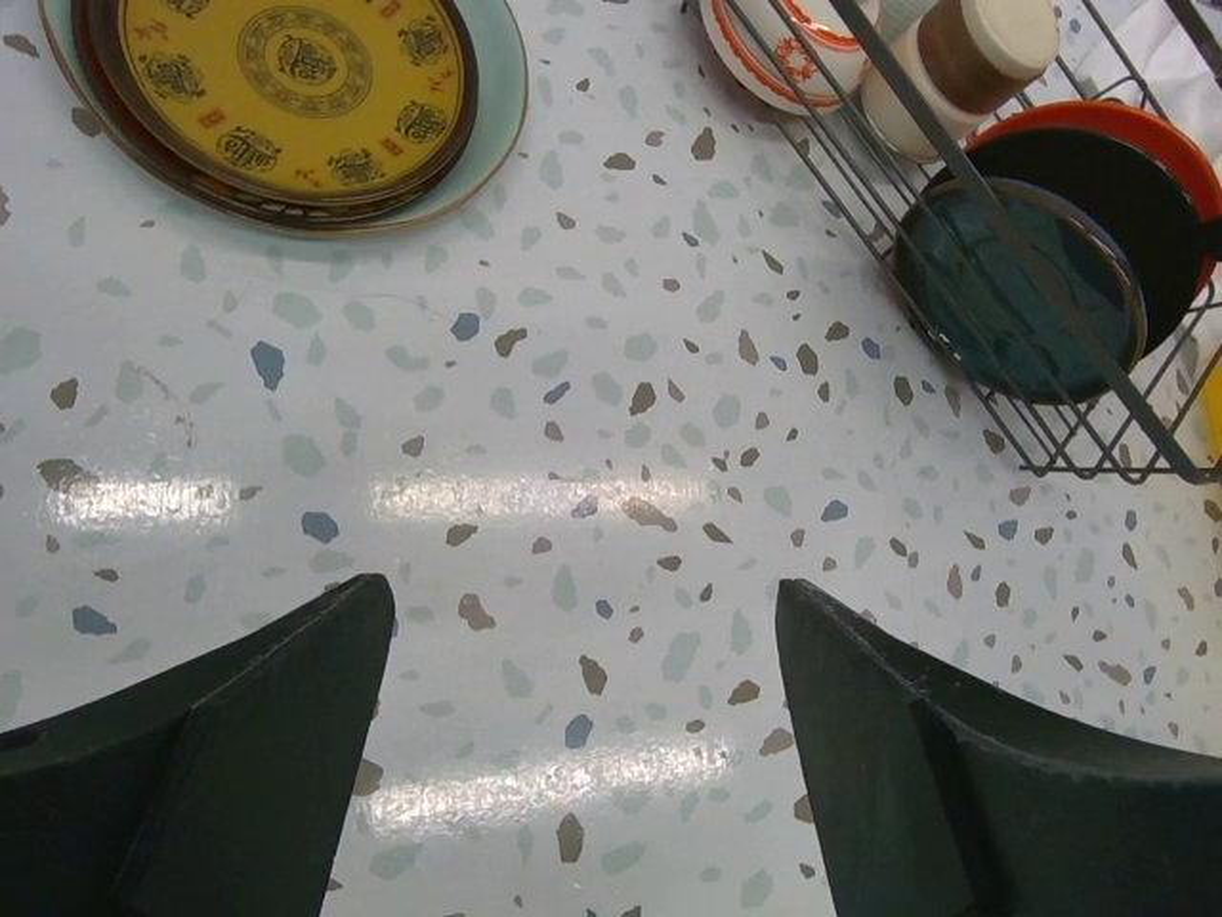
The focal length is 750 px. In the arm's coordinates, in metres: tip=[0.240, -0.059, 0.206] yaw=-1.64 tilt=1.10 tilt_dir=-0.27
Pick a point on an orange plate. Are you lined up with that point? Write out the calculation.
Orange plate: pixel (1114, 119)
Going straight down, the gripper lands at: (437, 612)
Gap right in the image ≈ 0.297 m
Gap up in the image ≈ 0.240 m
Image right, in the arm's axes = (cos(yaw), sin(yaw)) = (cos(-1.64), sin(-1.64)) = (-0.069, -0.998)
Image up, in the arm's axes = (-sin(yaw), cos(yaw)) = (0.998, -0.069)
Move = gap right · image right + gap up · image up = 0.297 · (-0.069, -0.998) + 0.240 · (0.998, -0.069) = (0.219, -0.313) m
Goal = tip + move = (0.240, -0.059) + (0.219, -0.313) = (0.459, -0.372) m
Length of the move = √(0.219² + (-0.313)²) = 0.382 m
Lined up (within 0.02 m)? 0.382 ≥ 0.02, so no
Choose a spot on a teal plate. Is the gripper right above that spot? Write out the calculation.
Teal plate: pixel (1012, 362)
Going straight down, the gripper lands at: (437, 612)
Gap right in the image ≈ 0.298 m
Gap up in the image ≈ 0.138 m
Image right, in the arm's axes = (cos(yaw), sin(yaw)) = (cos(-1.64), sin(-1.64)) = (-0.069, -0.998)
Image up, in the arm's axes = (-sin(yaw), cos(yaw)) = (0.998, -0.069)
Move = gap right · image right + gap up · image up = 0.298 · (-0.069, -0.998) + 0.138 · (0.998, -0.069) = (0.117, -0.307) m
Goal = tip + move = (0.240, -0.059) + (0.117, -0.307) = (0.357, -0.366) m
Length of the move = √(0.117² + (-0.307)²) = 0.329 m
Lined up (within 0.02 m)? 0.329 ≥ 0.02, so no
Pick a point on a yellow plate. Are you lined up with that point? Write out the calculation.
Yellow plate: pixel (325, 104)
Going straight down, the gripper lands at: (437, 612)
Gap right in the image ≈ -0.065 m
Gap up in the image ≈ 0.219 m
Image right, in the arm's axes = (cos(yaw), sin(yaw)) = (cos(-1.64), sin(-1.64)) = (-0.069, -0.998)
Image up, in the arm's axes = (-sin(yaw), cos(yaw)) = (0.998, -0.069)
Move = gap right · image right + gap up · image up = -0.065 · (-0.069, -0.998) + 0.219 · (0.998, -0.069) = (0.223, 0.050) m
Goal = tip + move = (0.240, -0.059) + (0.223, 0.050) = (0.463, -0.009) m
Length of the move = √(0.223² + 0.050²) = 0.229 m
Lined up (within 0.02 m)? 0.229 ≥ 0.02, so no
